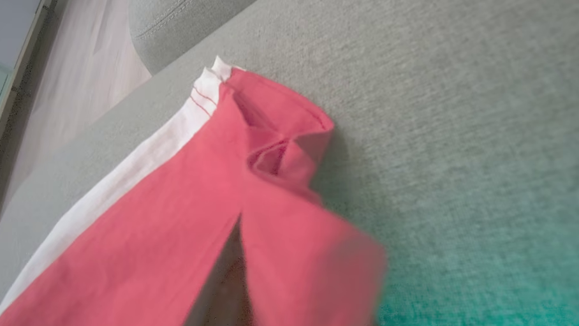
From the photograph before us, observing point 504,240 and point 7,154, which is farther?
point 7,154

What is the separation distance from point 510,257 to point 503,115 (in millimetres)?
35

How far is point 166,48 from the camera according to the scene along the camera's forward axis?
0.384m

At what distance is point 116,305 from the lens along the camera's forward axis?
0.372 feet

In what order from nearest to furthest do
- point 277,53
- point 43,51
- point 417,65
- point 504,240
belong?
point 504,240 < point 417,65 < point 277,53 < point 43,51

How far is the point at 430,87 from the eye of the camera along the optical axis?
0.313 ft

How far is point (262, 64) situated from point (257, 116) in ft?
0.142

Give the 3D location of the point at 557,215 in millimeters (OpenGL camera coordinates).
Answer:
(57, -11, -67)

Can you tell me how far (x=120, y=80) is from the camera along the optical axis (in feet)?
4.044

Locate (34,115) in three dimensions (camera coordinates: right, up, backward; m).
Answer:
(-1.558, 0.294, -1.843)

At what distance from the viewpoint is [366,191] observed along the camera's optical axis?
0.095 m

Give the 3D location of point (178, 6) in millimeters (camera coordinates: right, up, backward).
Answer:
(-124, 176, -350)

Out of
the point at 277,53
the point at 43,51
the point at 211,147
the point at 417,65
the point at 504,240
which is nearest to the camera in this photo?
the point at 504,240

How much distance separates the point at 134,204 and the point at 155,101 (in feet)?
0.373

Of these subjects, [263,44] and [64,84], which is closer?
[263,44]

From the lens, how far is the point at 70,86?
1.600 m

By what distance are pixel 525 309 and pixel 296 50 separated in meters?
0.119

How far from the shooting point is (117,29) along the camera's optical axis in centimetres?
146.2

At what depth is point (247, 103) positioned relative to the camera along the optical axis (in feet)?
0.411

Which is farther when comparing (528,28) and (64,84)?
(64,84)

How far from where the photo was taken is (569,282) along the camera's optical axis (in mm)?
62

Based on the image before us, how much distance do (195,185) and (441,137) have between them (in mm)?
85

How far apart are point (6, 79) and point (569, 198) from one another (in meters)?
2.541
